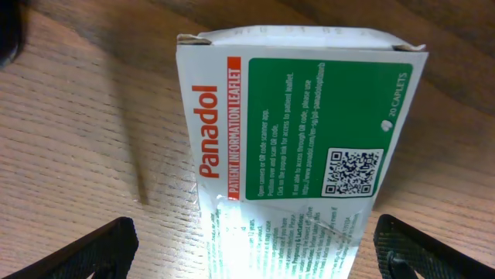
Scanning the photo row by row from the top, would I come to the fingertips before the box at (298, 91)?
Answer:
no
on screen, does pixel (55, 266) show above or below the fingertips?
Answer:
below
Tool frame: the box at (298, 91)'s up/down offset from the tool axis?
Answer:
up: 0.058 m
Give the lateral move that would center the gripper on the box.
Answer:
right: 0.011 m
